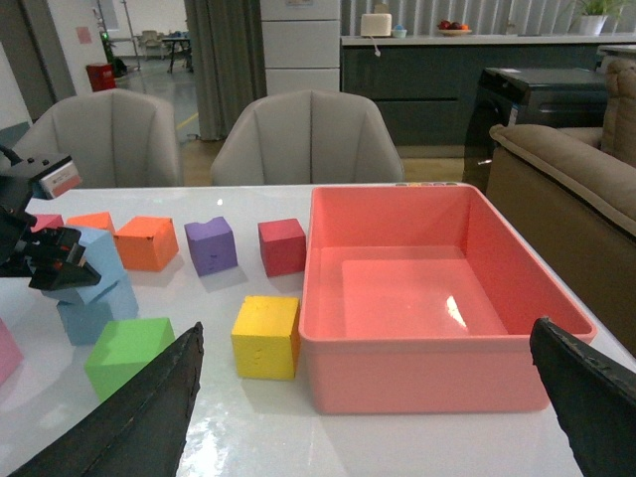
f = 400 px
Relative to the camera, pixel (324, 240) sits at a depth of 64.7 centimetres.
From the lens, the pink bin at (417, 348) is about 32.6 centimetres away.
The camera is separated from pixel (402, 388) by 35.5 centimetres.
